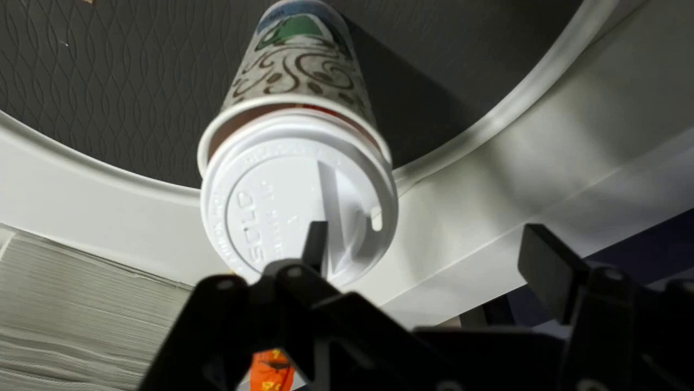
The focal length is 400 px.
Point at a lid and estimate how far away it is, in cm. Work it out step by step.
Pixel: (297, 172)
Edges: (201, 193), (397, 199)
Span in pixels = √((397 - 201)² + (199 - 193)²) = 196 px
Real span ≈ 8.6 cm
Distance from the camera = focal length · real span / span in pixels = 400 · 8.6 / 196 = 17.6 cm
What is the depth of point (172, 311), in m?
0.531
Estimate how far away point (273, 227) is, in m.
0.175
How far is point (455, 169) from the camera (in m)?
0.345
